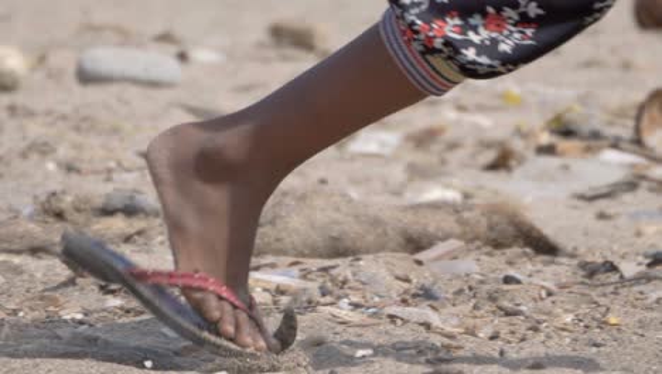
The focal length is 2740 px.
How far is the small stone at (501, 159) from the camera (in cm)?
933.6
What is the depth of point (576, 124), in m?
10.125
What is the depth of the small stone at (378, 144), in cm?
985.2
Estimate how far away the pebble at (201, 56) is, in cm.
1300.0
